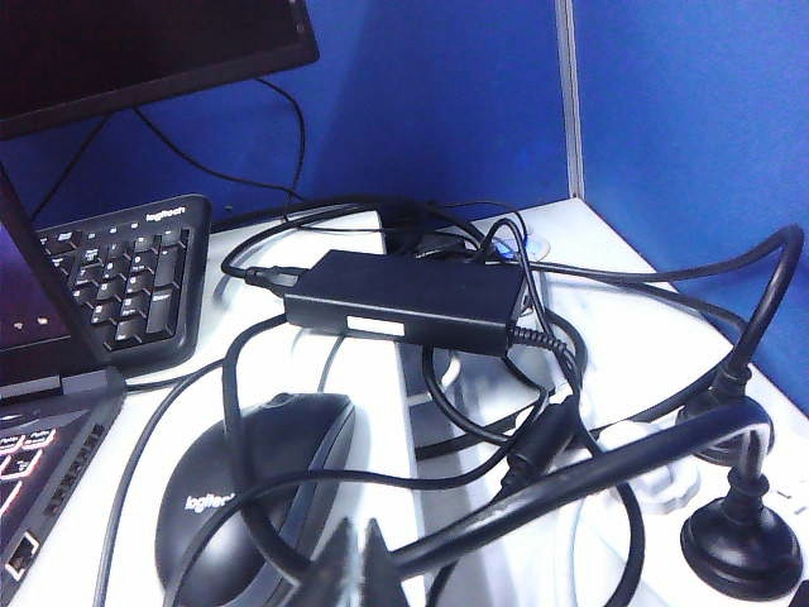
Query: Suppose the black Logitech mouse at (298,430) gets packed so it sits right over the monitor at (89,57). In the photo, does the black Logitech mouse at (298,430) move left or right?
Result: left
Query: When a scanner sweeps this picture from top to bottom, does it reach the monitor at (89,57) earlier than the black Logitech mouse at (298,430)?
Result: yes
Query: If the arm must stay on the far side of the black Logitech mouse at (298,430) from the black power brick at (439,304), which side of the black Logitech mouse at (298,430) should it be on, left or right?
Result: left
Query: Turn this picture upside down. Is the black power brick at (439,304) then on the right or left of the monitor at (89,57)?
Result: left
Query: In a nearest-first ordering of the black Logitech mouse at (298,430) and the monitor at (89,57) by distance from the camera, would placing the monitor at (89,57) second be wrong or correct?
Result: correct
